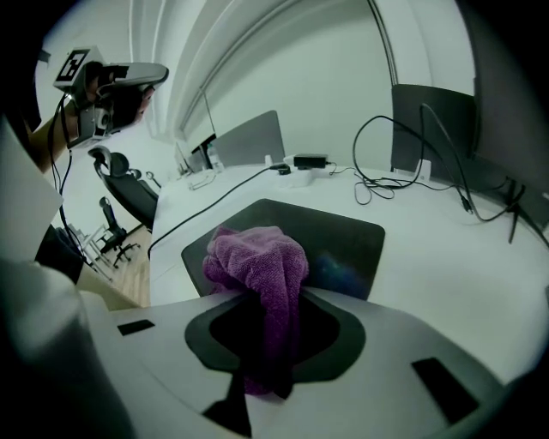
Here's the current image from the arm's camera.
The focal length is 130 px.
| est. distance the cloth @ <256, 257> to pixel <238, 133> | 32.1 inches. |
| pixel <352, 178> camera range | 12.5 inches. |
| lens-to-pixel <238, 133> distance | 26.5 inches. |
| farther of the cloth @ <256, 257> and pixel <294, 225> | Pixel <294, 225>. |
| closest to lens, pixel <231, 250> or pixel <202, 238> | Pixel <231, 250>. |
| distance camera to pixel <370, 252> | 5.0 inches. |
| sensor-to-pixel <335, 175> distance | 14.1 inches. |
